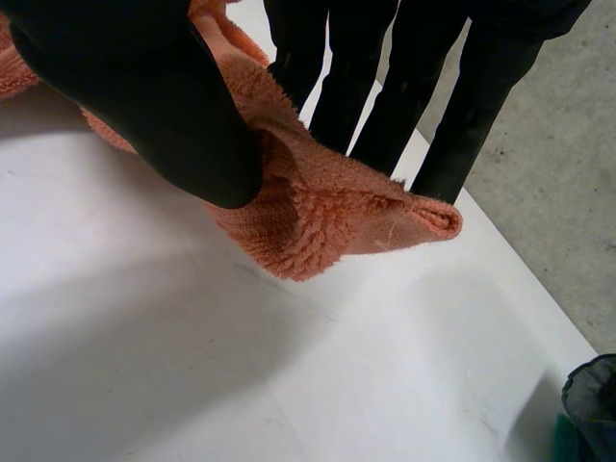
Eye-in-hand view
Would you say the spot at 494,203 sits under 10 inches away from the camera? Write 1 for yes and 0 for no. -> 0
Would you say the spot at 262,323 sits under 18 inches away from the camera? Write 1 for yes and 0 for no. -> 1
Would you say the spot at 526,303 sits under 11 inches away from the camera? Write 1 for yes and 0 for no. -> 0
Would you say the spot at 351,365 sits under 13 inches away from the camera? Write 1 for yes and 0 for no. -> 1
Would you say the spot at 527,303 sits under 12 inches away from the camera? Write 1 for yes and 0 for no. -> 0
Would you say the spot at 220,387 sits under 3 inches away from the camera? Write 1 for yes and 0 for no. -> 0
